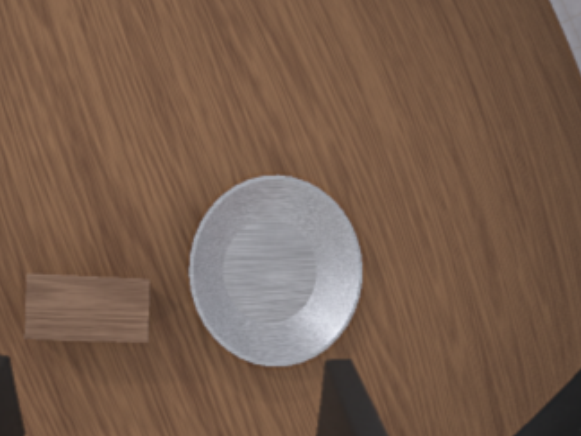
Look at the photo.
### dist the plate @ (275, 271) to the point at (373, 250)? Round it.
10 cm

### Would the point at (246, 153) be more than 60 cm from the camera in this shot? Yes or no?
no

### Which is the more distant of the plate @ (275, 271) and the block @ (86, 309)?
the plate

